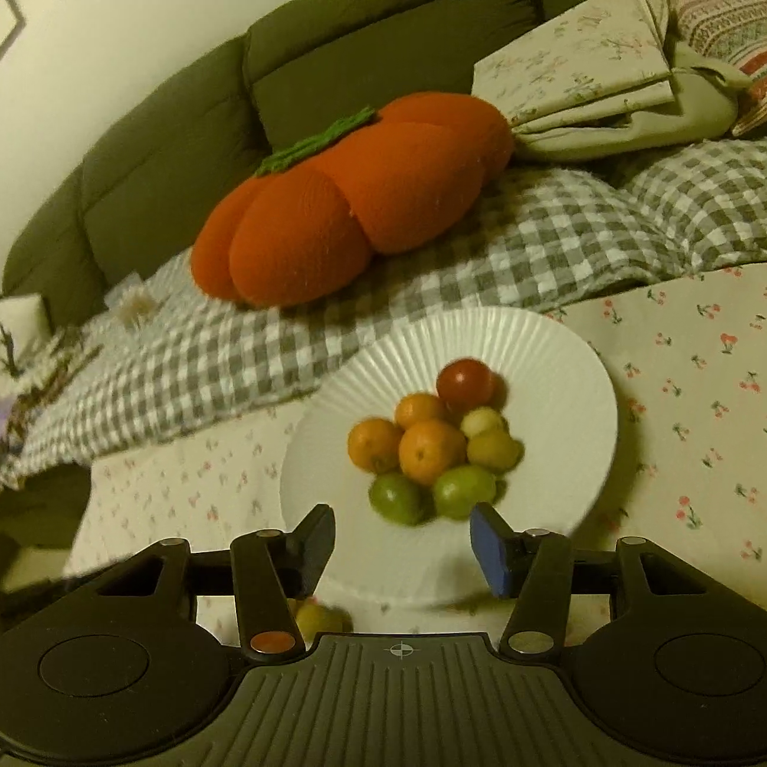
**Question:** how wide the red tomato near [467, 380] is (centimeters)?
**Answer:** 3.8 cm.

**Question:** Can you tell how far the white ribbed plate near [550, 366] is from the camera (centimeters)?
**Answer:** 26.2 cm.

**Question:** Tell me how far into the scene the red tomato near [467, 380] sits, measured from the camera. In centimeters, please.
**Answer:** 27.0 cm.

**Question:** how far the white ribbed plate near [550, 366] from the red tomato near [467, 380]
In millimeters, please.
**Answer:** 53 mm.

